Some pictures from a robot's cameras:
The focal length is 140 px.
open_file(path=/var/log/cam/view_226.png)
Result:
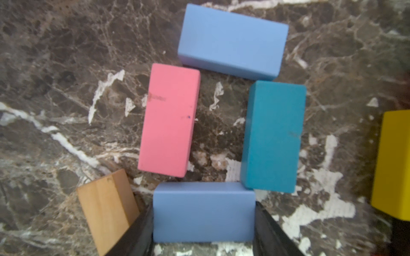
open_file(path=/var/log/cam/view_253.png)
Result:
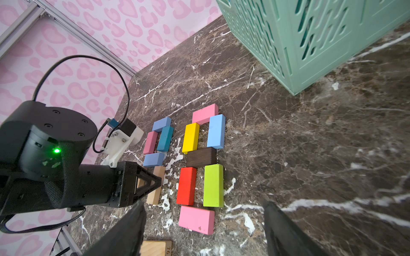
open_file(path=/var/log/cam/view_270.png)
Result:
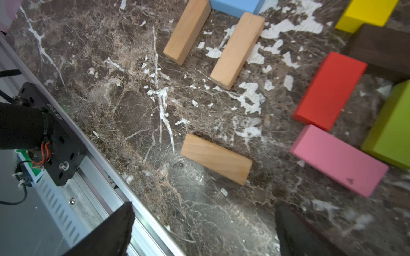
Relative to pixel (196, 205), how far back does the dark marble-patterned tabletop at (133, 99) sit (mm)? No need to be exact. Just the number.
39

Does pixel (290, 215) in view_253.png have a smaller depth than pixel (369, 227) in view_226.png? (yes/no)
no

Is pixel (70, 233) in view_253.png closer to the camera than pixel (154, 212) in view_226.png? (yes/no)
no

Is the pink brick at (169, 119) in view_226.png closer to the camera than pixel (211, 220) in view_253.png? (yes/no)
yes

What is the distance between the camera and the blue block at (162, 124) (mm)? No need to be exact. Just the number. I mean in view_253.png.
396

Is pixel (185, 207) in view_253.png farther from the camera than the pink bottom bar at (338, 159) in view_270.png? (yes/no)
yes

